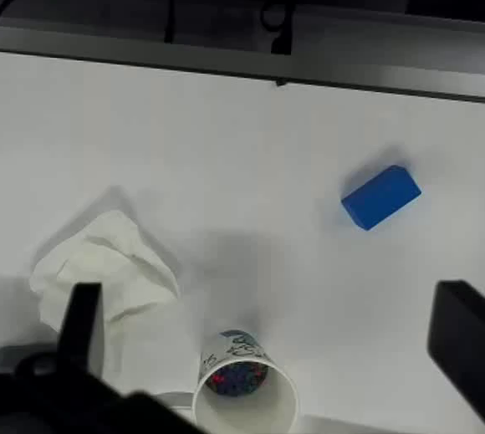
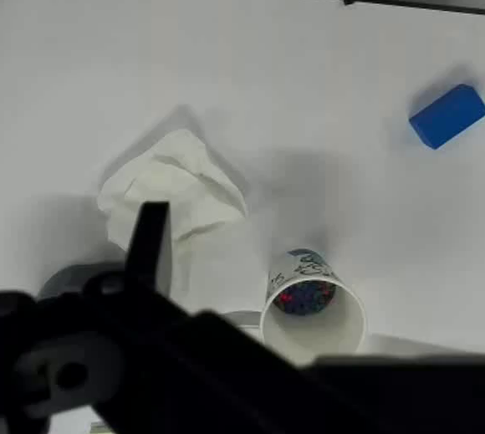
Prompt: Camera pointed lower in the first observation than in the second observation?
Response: no

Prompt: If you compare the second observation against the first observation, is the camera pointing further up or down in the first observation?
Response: up

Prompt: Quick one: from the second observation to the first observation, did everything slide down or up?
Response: down

